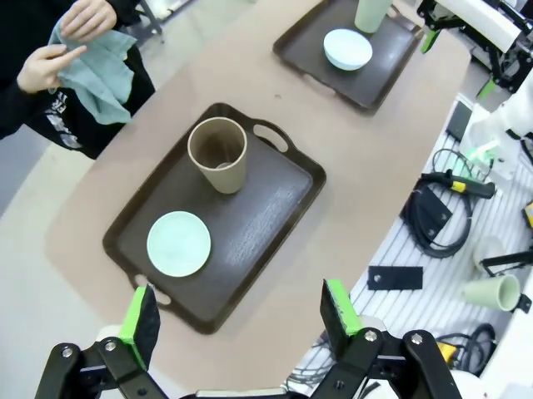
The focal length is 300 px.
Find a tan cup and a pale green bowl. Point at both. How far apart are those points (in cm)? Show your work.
Tan cup: pixel (221, 158), depth ≈ 57.6 cm
Pale green bowl: pixel (178, 243), depth ≈ 53.1 cm
Difference across the image ≈ 17.6 cm
Depth difference = 57.6 - 53.1 = 4.5 cm
Straight-line distance = √(difference across the image² + depth difference²) = √(17.6² + 4.5²) = 18.2 cm
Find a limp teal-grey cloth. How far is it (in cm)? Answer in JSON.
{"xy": [97, 66], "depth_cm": 48.3}
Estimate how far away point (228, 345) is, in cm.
52.2
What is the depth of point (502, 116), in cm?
63.1
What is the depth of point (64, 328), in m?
1.318
